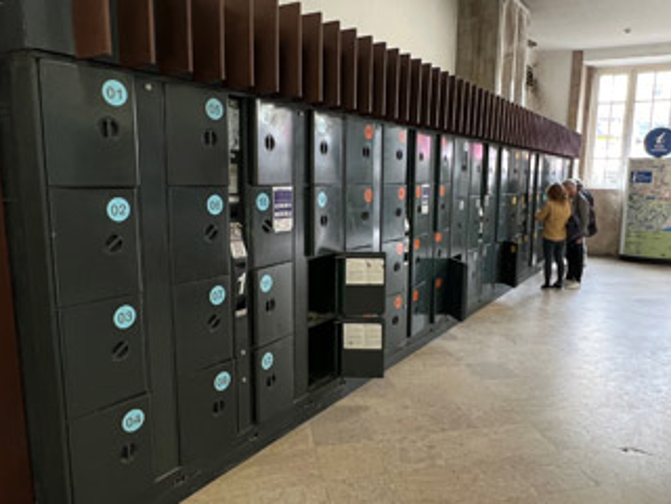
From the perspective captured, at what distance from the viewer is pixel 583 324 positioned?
5.30m

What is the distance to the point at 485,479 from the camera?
105 inches

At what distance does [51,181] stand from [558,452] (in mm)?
2755

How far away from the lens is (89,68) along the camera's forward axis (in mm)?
1969

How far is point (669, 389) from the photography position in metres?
3.69

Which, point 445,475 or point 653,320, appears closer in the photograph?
point 445,475

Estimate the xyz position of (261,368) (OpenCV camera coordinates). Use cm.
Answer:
(-38, 62, 289)

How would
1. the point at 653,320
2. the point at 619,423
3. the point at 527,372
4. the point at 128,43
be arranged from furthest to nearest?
the point at 653,320, the point at 527,372, the point at 619,423, the point at 128,43

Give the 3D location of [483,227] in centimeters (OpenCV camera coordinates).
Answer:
(163, -26, 573)

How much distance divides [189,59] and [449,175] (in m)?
3.11

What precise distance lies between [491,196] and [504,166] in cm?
50

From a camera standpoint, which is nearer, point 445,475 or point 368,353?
point 445,475

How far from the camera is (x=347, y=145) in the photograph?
3.37 m

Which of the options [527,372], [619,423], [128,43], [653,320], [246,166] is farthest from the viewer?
[653,320]

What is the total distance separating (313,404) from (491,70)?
493 centimetres

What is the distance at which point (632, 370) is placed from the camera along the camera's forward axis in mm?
4050

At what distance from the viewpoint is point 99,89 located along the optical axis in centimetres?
201

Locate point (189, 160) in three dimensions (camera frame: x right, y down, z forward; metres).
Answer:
(-0.62, -0.39, 2.37)

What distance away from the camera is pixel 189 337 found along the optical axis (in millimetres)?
2483

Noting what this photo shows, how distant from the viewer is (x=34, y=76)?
1.85 metres

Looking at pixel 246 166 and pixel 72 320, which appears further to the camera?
pixel 246 166

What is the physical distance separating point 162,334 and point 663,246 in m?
9.53

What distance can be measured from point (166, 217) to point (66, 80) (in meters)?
0.63
